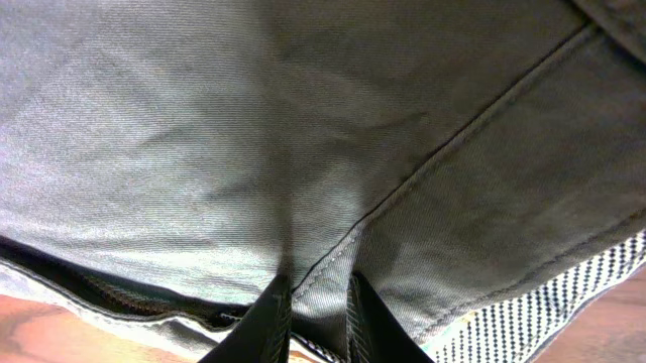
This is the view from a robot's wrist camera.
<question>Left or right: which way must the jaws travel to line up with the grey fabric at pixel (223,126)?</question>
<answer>left</answer>
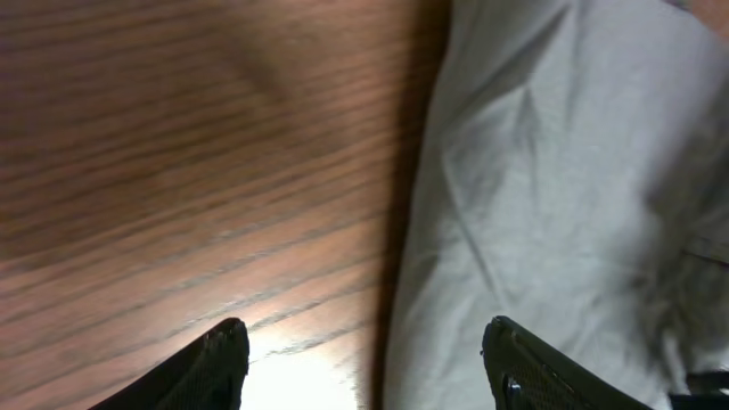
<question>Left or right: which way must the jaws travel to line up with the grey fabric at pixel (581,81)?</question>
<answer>right</answer>
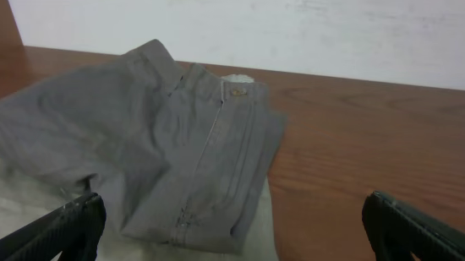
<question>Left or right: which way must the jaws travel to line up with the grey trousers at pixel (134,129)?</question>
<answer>left</answer>
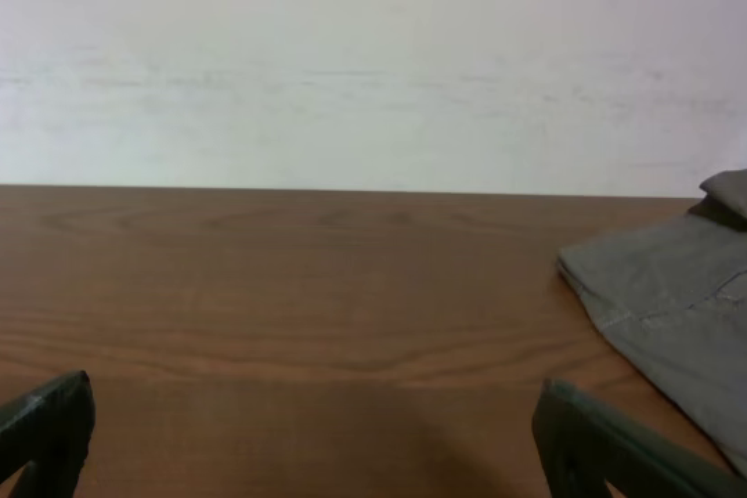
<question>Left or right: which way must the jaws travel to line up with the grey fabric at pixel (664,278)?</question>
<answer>right</answer>
